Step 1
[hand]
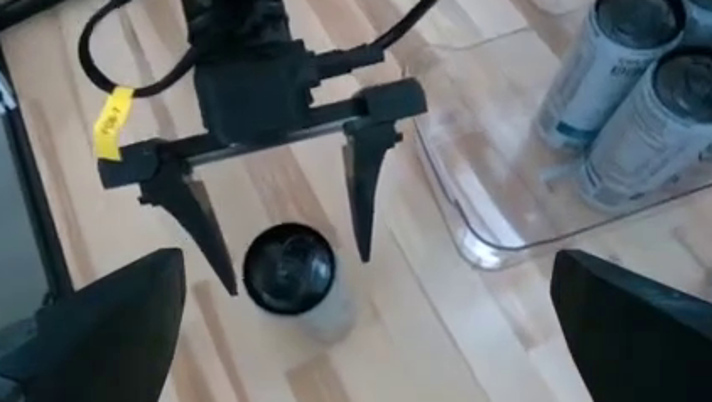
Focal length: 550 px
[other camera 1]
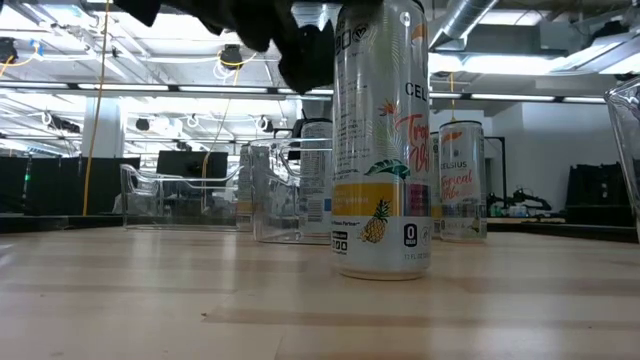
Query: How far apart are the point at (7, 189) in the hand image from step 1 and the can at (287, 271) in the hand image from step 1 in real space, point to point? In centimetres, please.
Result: 153cm
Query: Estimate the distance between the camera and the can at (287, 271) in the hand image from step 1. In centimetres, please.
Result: 32cm
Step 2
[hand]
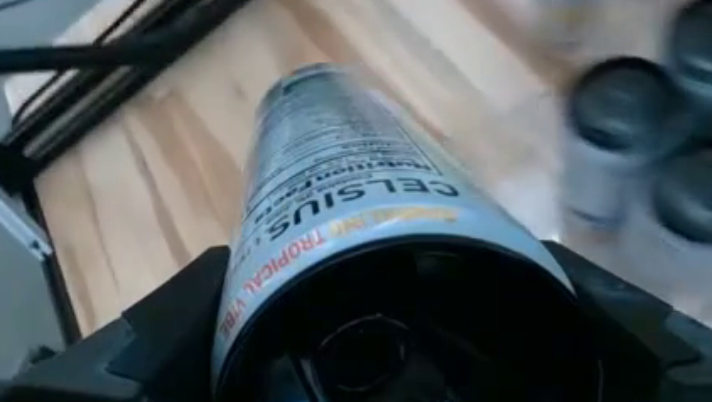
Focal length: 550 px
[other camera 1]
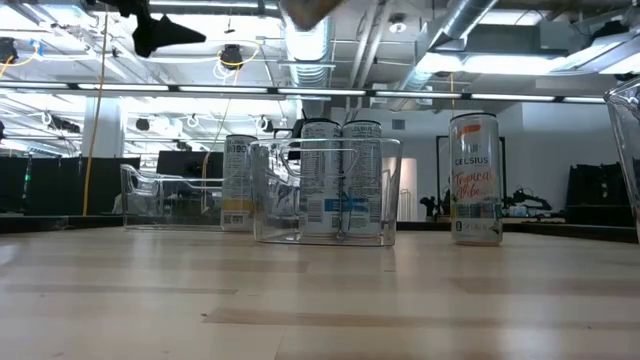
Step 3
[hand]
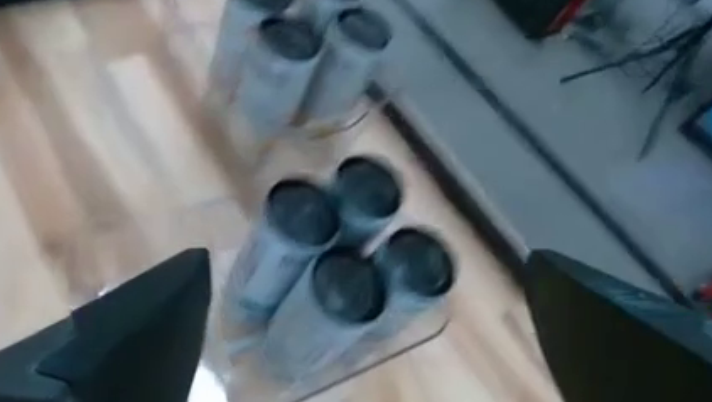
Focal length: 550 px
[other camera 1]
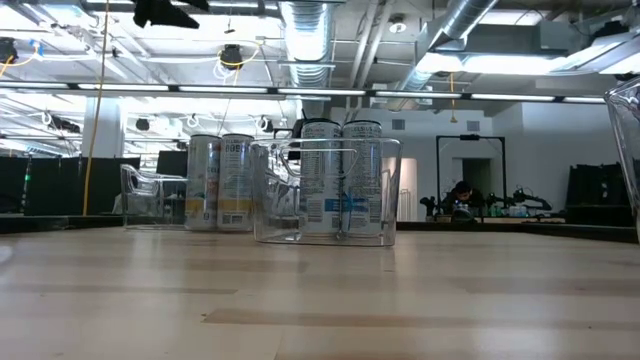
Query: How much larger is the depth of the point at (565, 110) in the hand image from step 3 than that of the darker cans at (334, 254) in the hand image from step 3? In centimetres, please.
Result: 196cm
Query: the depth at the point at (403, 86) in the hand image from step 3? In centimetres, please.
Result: 206cm
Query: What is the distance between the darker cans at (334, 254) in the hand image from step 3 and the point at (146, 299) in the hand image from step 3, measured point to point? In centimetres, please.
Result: 28cm
